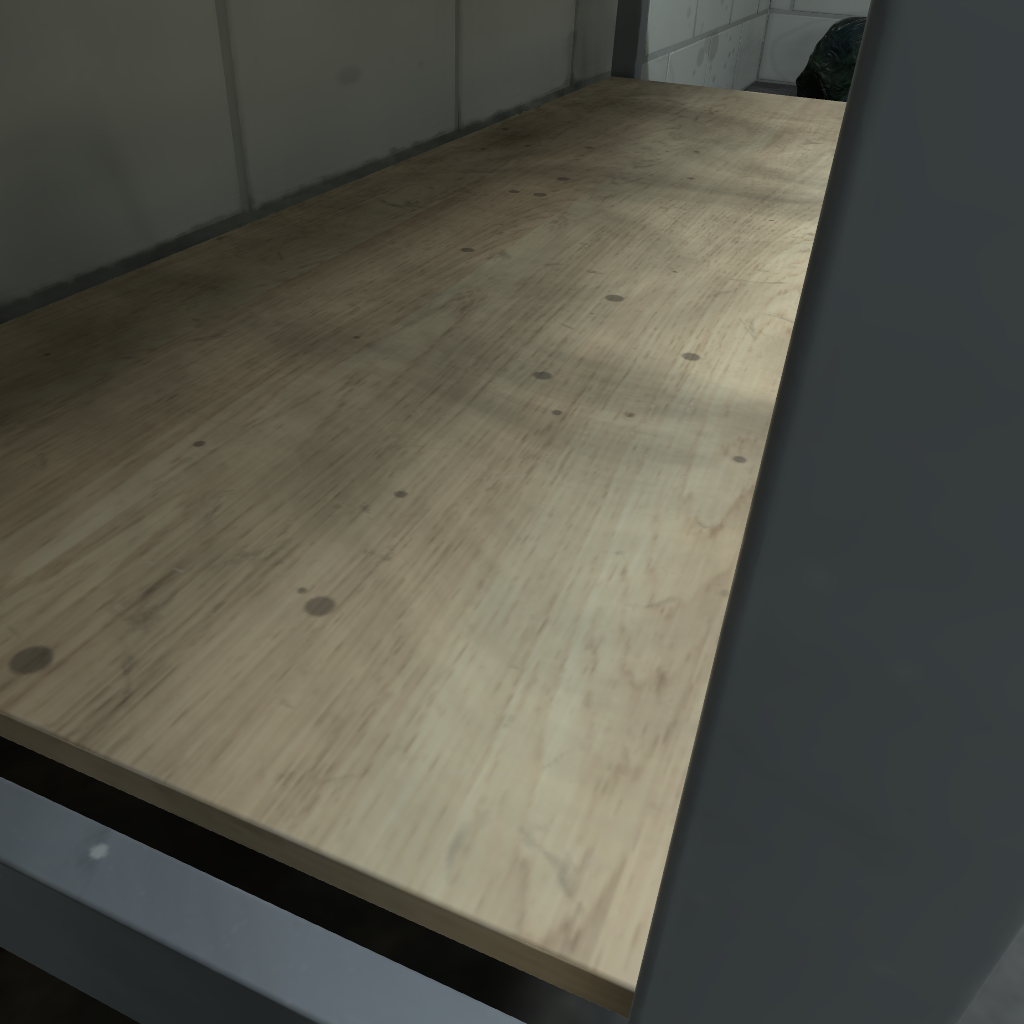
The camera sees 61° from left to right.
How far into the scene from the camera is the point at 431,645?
33.5 cm

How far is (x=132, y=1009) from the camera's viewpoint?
0.293 m

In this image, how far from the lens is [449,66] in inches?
44.05

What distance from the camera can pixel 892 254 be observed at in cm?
7.4

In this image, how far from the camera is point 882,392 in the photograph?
0.080 m

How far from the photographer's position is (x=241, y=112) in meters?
0.793

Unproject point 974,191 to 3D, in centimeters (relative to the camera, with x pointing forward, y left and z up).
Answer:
(6.9, -3.7, 2.5)

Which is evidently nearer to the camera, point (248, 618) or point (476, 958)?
point (248, 618)

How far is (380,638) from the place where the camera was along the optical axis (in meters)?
0.337

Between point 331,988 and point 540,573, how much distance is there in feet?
0.589

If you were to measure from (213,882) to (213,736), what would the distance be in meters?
0.047

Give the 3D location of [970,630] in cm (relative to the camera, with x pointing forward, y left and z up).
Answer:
(8.9, -4.7, -1.2)

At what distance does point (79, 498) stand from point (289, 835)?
0.720ft

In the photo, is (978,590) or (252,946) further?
(252,946)

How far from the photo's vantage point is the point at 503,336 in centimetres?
58.0

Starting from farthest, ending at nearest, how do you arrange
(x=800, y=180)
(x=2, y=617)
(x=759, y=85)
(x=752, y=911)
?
1. (x=759, y=85)
2. (x=800, y=180)
3. (x=2, y=617)
4. (x=752, y=911)

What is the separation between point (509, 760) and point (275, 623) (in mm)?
111

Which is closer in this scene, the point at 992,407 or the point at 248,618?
the point at 992,407

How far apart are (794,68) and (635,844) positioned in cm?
348.5

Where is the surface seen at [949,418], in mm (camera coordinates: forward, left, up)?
(79, -40, 8)

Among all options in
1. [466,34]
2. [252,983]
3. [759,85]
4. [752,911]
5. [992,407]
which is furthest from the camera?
[759,85]

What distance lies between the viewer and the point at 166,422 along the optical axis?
1.531ft

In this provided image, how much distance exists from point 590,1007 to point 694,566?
256 mm
